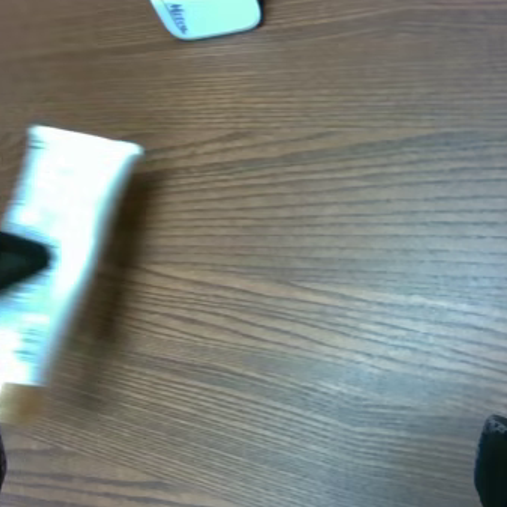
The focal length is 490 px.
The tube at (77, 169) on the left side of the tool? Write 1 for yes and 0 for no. 1
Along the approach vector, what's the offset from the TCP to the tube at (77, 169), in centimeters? 27.4
